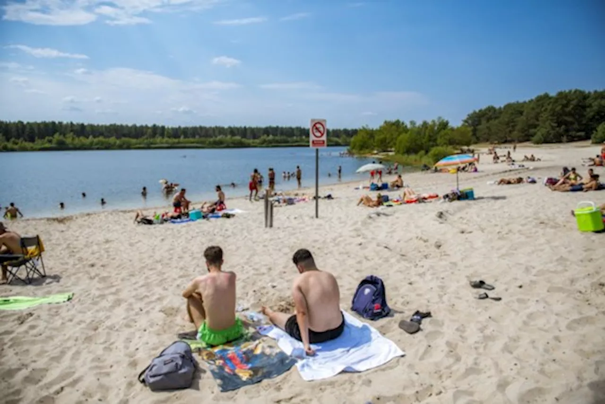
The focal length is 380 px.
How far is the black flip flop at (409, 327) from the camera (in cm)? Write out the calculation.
Edges: (398, 323), (420, 330)
Real span: about 27.7 cm
Span in pixels = sqrt((420 - 398)^2 + (330 - 323)^2) = 23 px
Distance = focal length * real span / span in pixels = 380 * 27.7 / 23 = 457.7 cm
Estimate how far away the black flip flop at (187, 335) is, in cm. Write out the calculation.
Edges: (177, 335), (196, 335)
Real span: about 23.7 cm
Span in pixels = 196 - 177 = 19 px
Distance = focal length * real span / span in pixels = 380 * 23.7 / 19 = 474.0 cm
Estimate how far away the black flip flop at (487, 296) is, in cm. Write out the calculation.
Edges: (476, 296), (502, 298)
Real span: about 36.4 cm
Span in pixels = sqrt((502 - 476)^2 + (298 - 296)^2) = 26 px
Distance = focal length * real span / span in pixels = 380 * 36.4 / 26 = 532.0 cm
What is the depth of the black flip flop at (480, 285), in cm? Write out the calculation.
Edges: (469, 283), (494, 286)
Real span: about 39.0 cm
Span in pixels = sqrt((494 - 469)^2 + (286 - 283)^2) = 25 px
Distance = focal length * real span / span in pixels = 380 * 39.0 / 25 = 592.8 cm
